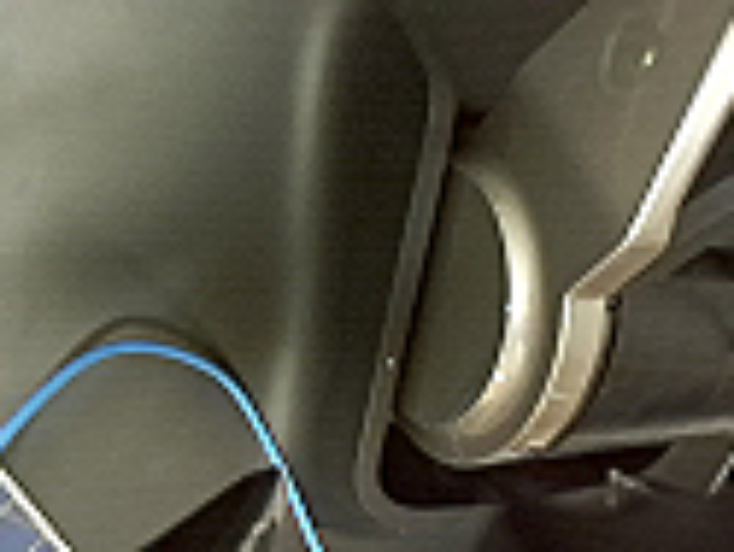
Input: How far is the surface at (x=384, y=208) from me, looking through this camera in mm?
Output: 192mm
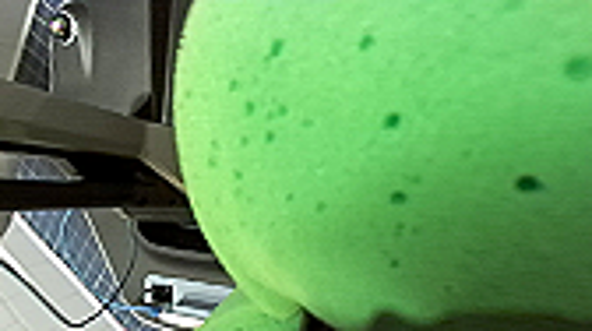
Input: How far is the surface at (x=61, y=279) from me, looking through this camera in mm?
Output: 993mm
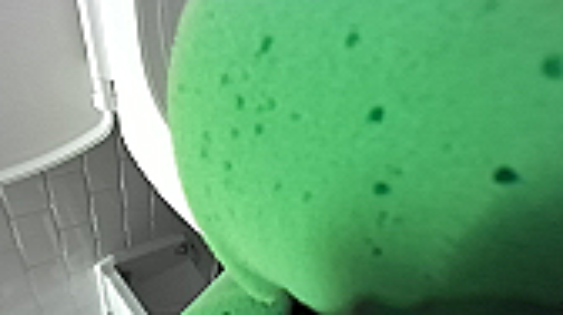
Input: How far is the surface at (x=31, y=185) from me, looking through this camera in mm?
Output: 648mm
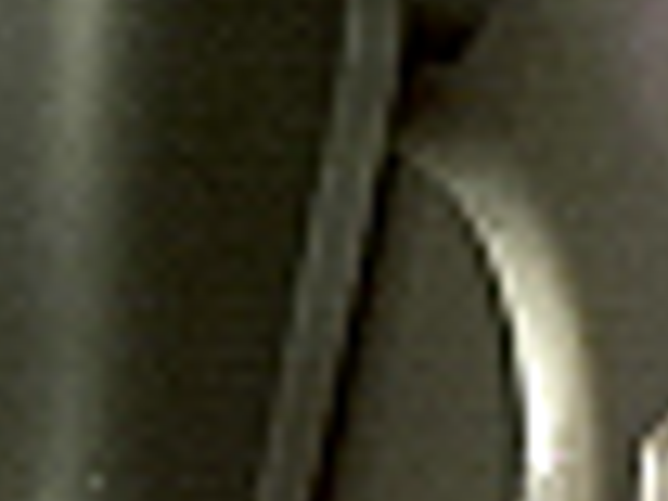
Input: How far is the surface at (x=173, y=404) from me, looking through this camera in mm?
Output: 200mm
